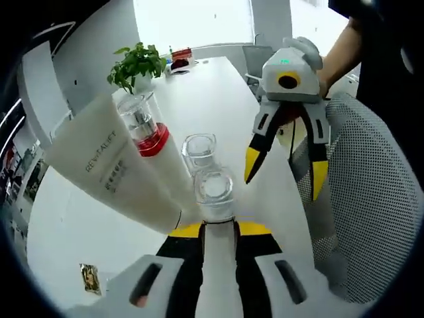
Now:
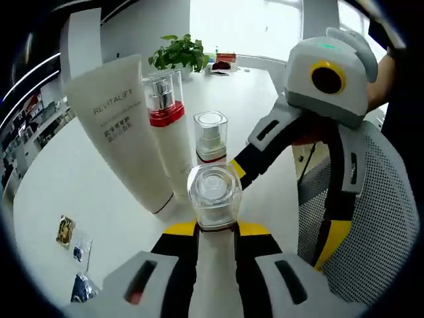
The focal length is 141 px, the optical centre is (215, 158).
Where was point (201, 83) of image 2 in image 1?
[165, 86]
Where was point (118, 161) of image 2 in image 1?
[128, 206]
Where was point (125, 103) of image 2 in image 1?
[113, 148]
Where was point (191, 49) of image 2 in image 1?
[146, 56]
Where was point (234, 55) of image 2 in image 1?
[189, 50]
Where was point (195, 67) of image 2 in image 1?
[154, 73]
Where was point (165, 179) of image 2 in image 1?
[171, 201]
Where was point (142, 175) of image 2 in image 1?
[152, 208]
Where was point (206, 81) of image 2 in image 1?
[169, 83]
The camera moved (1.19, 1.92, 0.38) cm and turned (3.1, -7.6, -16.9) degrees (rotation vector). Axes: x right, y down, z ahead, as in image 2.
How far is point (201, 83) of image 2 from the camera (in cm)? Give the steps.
In image 1: (165, 86)
Lens distortion: too large to triangulate
Estimated depth ~ 71.0 cm
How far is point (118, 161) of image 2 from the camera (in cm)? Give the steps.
In image 1: (128, 206)
Lens distortion: too large to triangulate
Estimated depth ~ 8.8 cm
